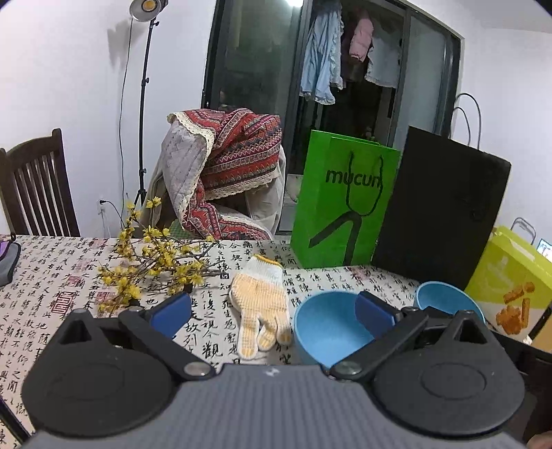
how wide would u say the knitted work glove at (261, 304) is
Report lengths in centimeters. Answer in JSON.
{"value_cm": 8.8}
How far is the knitted work glove at (261, 304) from me, looking through this camera? Report lengths in centimeters. Answer in JSON.
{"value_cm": 40.0}
